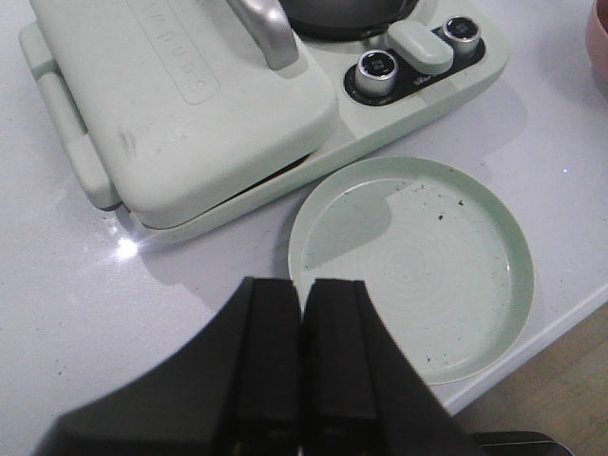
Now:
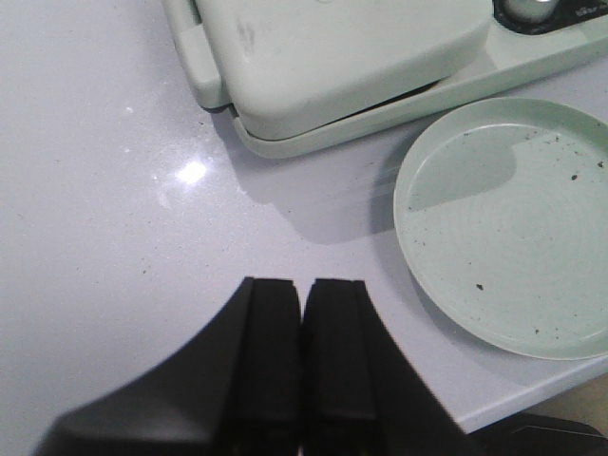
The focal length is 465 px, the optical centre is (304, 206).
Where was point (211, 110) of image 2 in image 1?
[106, 209]
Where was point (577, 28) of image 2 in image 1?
[416, 95]
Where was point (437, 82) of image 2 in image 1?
[307, 155]
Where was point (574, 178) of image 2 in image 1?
[440, 218]
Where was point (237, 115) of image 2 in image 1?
[130, 211]
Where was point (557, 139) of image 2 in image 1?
[422, 186]
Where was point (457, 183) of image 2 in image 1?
[344, 238]
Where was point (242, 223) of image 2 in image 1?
[153, 308]
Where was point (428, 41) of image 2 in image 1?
[288, 127]
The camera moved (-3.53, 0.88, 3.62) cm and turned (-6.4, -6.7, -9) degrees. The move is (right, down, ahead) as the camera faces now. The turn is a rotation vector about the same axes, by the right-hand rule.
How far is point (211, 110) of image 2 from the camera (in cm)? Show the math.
In image 1: (106, 209)
Lens distortion: small
With the camera's turn undone = (106, 209) rotated by (6.4, 6.7, 9) degrees = (172, 132)
Disparity in x = 172 - 211 = -39 px
Pixels from centre = 172 - 304 = -132 px
Depth = (focal length × move right - pixels from centre × move ahead) / disparity = (465 × (-3.53) - (-132) × 3.62) / (-39) = (-1641.45 - (-477.84)) / (-39) = -1163.61 / (-39) = 29.8 cm
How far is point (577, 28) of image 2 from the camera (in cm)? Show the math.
In image 1: (416, 95)
Lens distortion: small
With the camera's turn undone = (416, 95) rotated by (6.4, 6.7, 9) degrees = (502, 58)
Disparity in x = 502 - 577 = -75 px
Pixels from centre = 502 - 304 = 198 px
Depth = (focal length × move right - pixels from centre × move ahead) / disparity = (465 × (-3.53) - 198 × 3.62) / (-75) = (-1641.45 - 716.76) / (-75) = -2358.21 / (-75) = 31.4 cm
